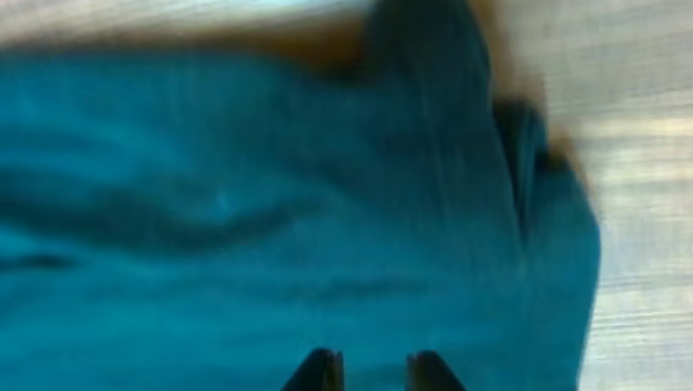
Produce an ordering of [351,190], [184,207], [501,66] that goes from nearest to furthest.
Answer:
1. [501,66]
2. [351,190]
3. [184,207]

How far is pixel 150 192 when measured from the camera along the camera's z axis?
209 mm

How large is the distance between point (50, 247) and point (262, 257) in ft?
0.279

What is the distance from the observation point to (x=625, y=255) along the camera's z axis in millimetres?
199

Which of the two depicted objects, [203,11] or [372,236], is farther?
[372,236]

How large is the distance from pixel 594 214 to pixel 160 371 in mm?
206

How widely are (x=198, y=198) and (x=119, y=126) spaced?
37 mm

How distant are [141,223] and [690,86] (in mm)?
194

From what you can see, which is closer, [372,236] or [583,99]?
[583,99]

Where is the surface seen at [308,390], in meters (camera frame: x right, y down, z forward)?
(-0.005, 0.026, 0.077)

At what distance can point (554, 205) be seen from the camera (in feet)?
0.602

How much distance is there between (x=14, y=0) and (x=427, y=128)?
13.7 centimetres

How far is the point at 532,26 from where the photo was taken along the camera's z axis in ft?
0.520

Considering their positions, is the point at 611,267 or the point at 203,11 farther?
the point at 611,267

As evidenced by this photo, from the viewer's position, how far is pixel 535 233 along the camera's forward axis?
188mm

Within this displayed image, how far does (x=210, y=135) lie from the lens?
18.9 centimetres

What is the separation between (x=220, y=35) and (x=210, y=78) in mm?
14

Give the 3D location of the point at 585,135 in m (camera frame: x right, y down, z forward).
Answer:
(0.077, -0.019, 0.175)

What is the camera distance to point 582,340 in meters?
0.220

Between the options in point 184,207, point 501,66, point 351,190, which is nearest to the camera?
point 501,66

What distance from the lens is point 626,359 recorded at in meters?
0.228

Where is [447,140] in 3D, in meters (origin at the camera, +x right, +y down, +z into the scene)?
(0.032, -0.017, 0.174)

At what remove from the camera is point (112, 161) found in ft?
0.665
